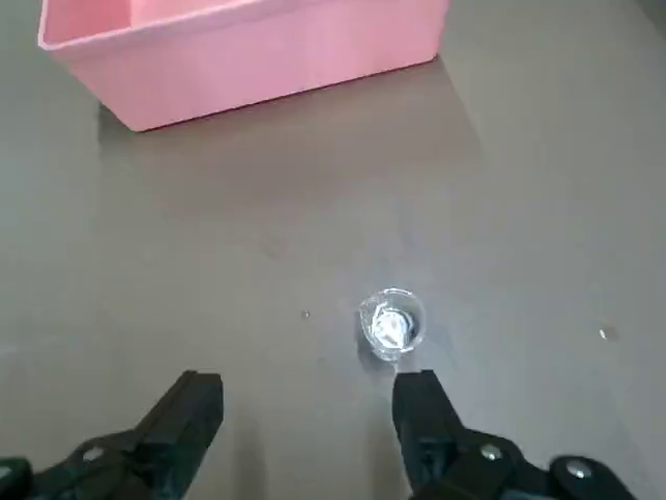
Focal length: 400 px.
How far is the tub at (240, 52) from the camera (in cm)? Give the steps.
Actual size ≈ 29.1 cm
Opposite edges: (63, 65), (415, 65)
Size in the image = 415 - 63 = 352 px
Distance from the camera = focal length * actual size / size in the image = 400 * 29.1 / 352 = 33.1 cm
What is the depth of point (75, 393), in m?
0.286
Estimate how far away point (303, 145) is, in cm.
35.4
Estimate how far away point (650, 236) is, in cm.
28.9
